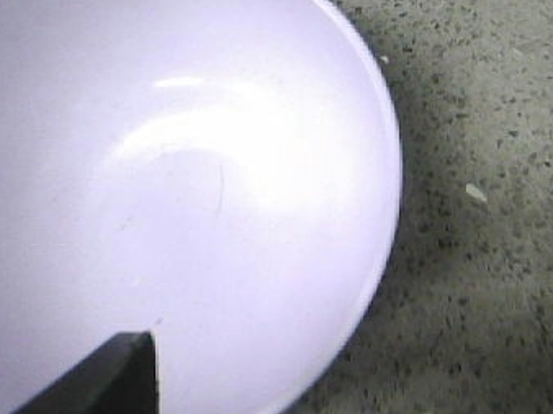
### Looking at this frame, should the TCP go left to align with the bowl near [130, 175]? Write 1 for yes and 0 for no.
1

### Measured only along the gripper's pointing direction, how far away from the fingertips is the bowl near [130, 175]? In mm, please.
130 millimetres

